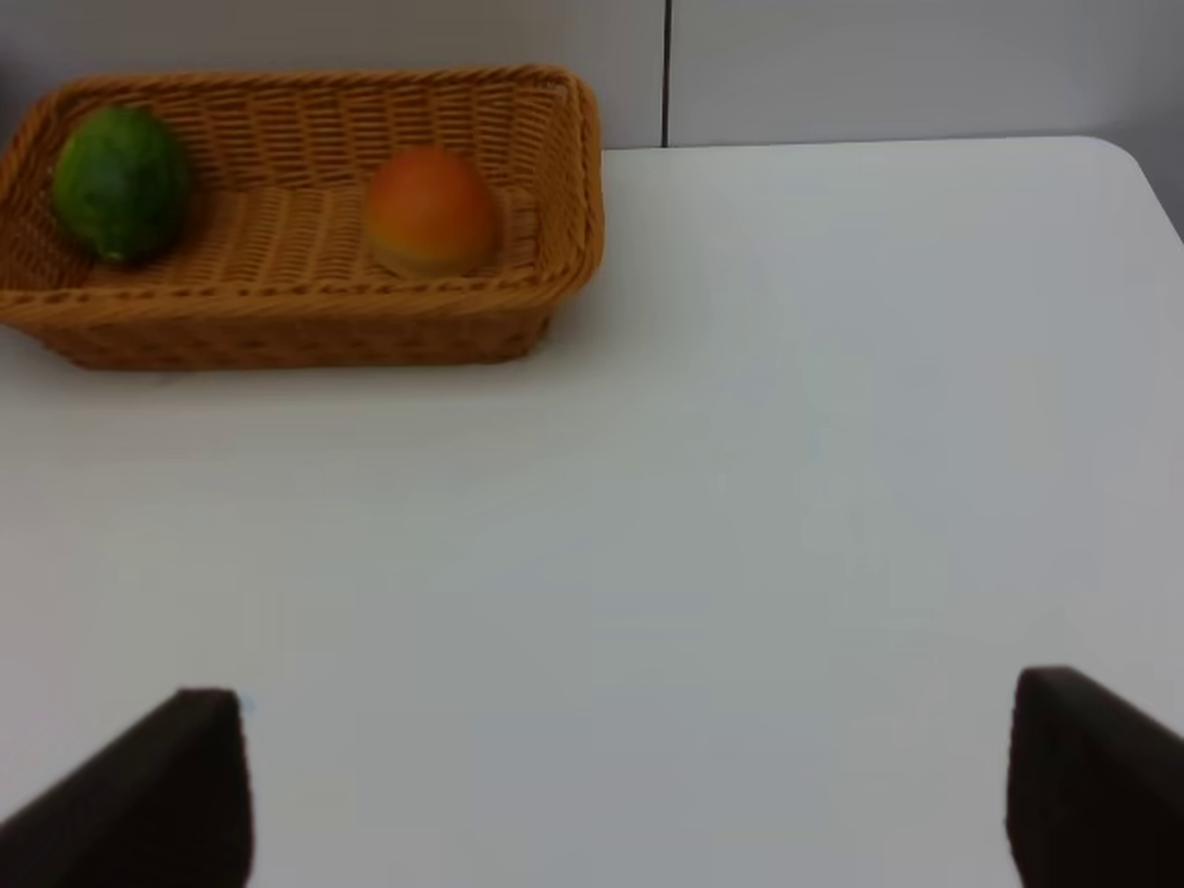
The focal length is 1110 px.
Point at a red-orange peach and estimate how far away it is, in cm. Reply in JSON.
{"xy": [430, 202], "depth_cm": 54.1}
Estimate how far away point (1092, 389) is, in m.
0.52
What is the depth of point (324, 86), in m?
0.60
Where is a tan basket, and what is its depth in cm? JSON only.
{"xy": [282, 313], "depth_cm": 48.1}
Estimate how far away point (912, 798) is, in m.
0.38
